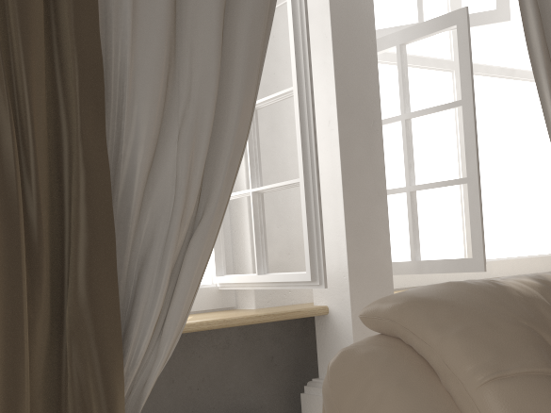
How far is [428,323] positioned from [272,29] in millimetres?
1776

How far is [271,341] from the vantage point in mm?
2996

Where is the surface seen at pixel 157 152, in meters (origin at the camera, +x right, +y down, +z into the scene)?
(-0.28, -0.13, 2.04)

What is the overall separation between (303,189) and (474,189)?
0.73 metres

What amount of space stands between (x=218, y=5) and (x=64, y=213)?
639mm

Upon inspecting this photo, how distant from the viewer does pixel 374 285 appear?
282 cm

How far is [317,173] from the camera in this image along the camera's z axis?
2.44 metres

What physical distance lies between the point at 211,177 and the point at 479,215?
1.13 meters

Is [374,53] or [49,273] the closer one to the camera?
[49,273]

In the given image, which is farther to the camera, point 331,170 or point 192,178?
point 331,170

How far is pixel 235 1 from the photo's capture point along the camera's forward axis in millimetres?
2200

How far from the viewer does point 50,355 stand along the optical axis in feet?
5.97

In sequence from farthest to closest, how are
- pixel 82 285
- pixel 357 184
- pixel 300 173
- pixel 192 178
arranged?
1. pixel 357 184
2. pixel 300 173
3. pixel 192 178
4. pixel 82 285

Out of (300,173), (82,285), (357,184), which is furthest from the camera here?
(357,184)

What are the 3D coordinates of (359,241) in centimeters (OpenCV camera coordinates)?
(28, 12, 280)

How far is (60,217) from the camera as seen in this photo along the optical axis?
73.4 inches

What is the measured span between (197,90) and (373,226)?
39.4 inches

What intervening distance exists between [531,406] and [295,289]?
1666 millimetres

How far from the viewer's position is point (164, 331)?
196cm

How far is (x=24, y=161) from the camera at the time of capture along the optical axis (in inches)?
69.5

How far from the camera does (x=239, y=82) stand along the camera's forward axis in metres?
2.14

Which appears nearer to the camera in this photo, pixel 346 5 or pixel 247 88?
pixel 247 88

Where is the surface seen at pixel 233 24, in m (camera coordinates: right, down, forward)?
(-0.11, -0.46, 2.19)
